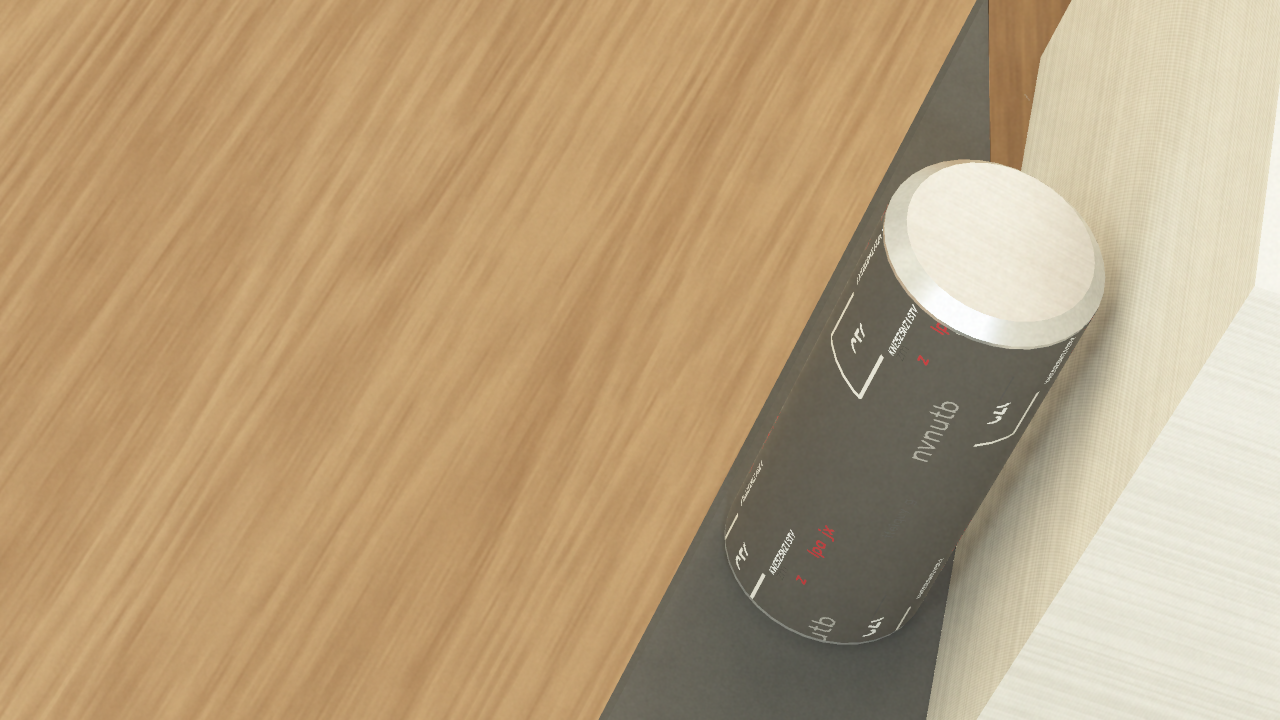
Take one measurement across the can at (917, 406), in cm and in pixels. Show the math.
Real size ≈ 5.2 cm
Edges: (814, 345), (1006, 460)
Apparent size = √((1006 - 814)² + (460 - 345)²) = 224 px
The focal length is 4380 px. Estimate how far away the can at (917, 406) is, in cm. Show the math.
Depth = focal length · real size / apparent size = 4380 · 5.2 / 224 = 101.7 cm
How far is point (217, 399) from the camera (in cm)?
211.0
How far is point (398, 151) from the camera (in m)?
2.233
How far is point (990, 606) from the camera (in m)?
1.041
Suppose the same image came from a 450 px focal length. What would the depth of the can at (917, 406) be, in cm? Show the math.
Depth = focal length · real size / apparent size = 450 · 5.2 / 224 = 10.4 cm
